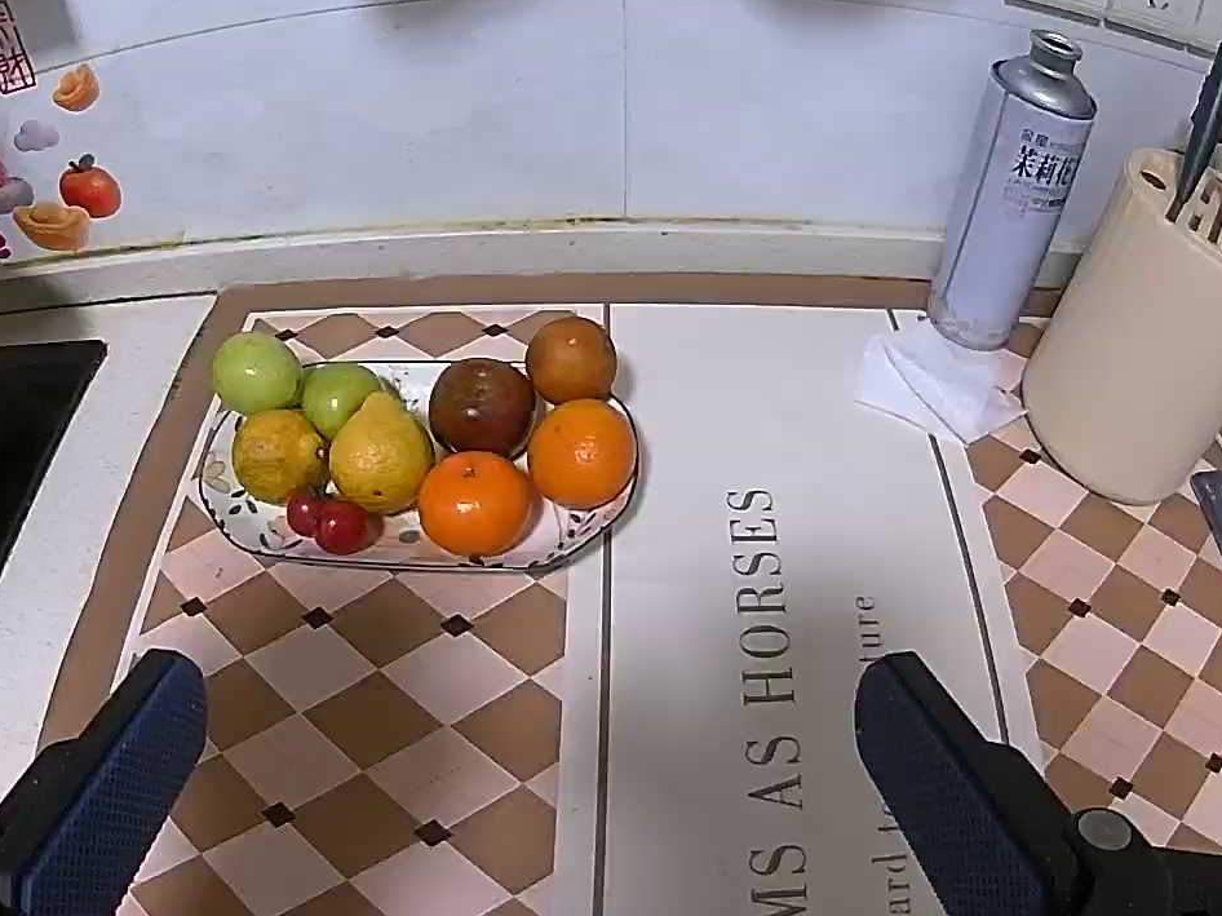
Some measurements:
1. To pan the camera from the orange at pixel column 580, row 454 toward the green fruit at pixel column 257, row 372, which way should it turn, left or right?
left
2. In a horizontally flipped copy of this photo, which side of the orange at pixel column 580, row 454 would the green fruit at pixel column 257, row 372 be on: left or right?
right
3. Does dragging the oval fruit plate at pixel column 257, row 523 rightward take it away from the middle of the image?
no
